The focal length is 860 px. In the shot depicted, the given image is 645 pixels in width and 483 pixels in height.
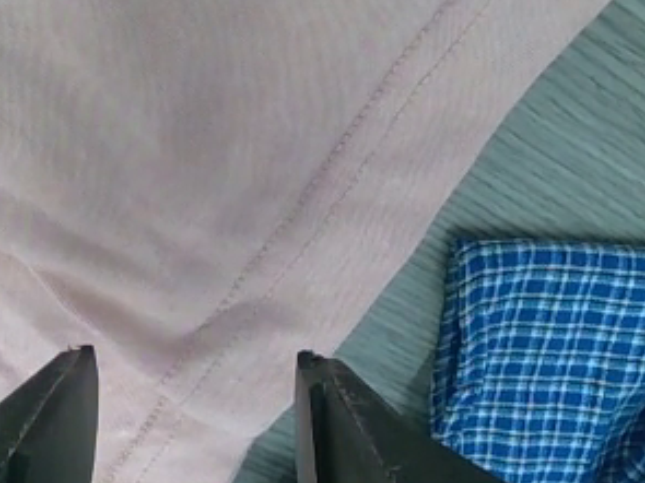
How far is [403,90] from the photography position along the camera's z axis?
18.5 cm

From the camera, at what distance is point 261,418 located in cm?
18.6

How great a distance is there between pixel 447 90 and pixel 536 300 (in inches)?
2.21

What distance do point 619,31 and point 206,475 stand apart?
0.138 meters

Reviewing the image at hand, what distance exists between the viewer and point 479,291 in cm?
20.3

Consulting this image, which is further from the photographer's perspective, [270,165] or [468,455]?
[468,455]

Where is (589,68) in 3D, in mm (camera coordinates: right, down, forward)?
(57, -38, 196)

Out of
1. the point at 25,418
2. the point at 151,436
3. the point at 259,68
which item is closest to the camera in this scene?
the point at 25,418

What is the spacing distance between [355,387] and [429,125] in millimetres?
80

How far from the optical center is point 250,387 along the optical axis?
0.184 metres

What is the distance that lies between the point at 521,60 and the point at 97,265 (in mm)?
100

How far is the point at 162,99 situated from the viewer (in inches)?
6.84

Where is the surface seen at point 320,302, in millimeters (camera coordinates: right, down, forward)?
(-1, 13, 184)

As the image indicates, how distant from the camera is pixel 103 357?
194 millimetres

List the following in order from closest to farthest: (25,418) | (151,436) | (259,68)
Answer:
(25,418) < (259,68) < (151,436)

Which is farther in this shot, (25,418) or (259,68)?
(259,68)

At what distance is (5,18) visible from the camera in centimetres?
15.9

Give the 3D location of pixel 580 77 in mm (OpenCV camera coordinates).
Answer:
(56, -36, 196)

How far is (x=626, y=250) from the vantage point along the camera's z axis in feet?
0.697

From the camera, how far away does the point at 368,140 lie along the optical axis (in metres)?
0.187

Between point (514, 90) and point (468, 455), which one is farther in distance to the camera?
point (468, 455)

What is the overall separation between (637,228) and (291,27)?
0.101 meters
